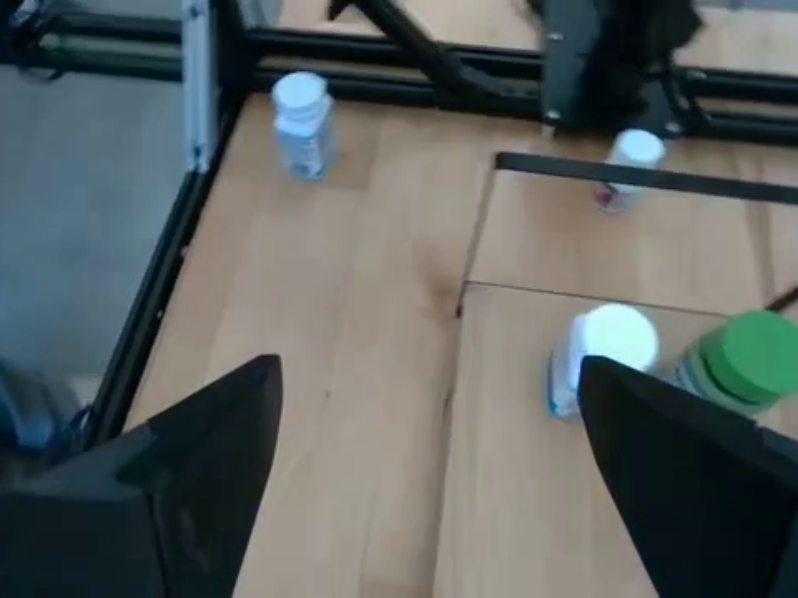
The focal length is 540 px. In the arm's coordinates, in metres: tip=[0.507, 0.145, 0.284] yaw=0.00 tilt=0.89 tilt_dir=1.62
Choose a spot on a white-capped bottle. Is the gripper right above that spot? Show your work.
White-capped bottle: at (301, 97)
Where the gripper would land: (418, 543)
Gap right in the image ≈ -0.083 m
Gap up in the image ≈ 0.319 m
Image right, in the arm's axes = (cos(yaw), sin(yaw)) = (cos(0.00), sin(0.00)) = (1.000, 0.000)
Image up, in the arm's axes = (-sin(yaw), cos(yaw)) = (0.000, 1.000)
Move = gap right × image right + gap up × image up = -0.083 × (1.000, 0.000) + 0.319 × (0.000, 1.000) = (-0.083, 0.319) m
Goal = tip + move = (0.507, 0.145) + (-0.083, 0.319) = (0.424, 0.464) m
Distance to move = √((-0.083)² + 0.319²) = 0.330 m
Lined up (within 0.02 m)? 0.330 ≥ 0.02, so no
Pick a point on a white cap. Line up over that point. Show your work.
White cap: at (637, 151)
Where the gripper would land: (418, 543)
Gap right in the image ≈ 0.180 m
Gap up in the image ≈ 0.271 m
Image right, in the arm's axes = (cos(yaw), sin(yaw)) = (cos(0.00), sin(0.00)) = (1.000, 0.000)
Image up, in the arm's axes = (-sin(yaw), cos(yaw)) = (0.000, 1.000)
Move = gap right × image right + gap up × image up = 0.180 × (1.000, 0.000) + 0.271 × (0.000, 1.000) = (0.180, 0.271) m
Goal = tip + move = (0.507, 0.145) + (0.180, 0.271) = (0.687, 0.416) m
Distance to move = √(0.180² + 0.271²) = 0.325 m
Already lined up (within 0.02 m)? 0.325 ≥ 0.02, so no
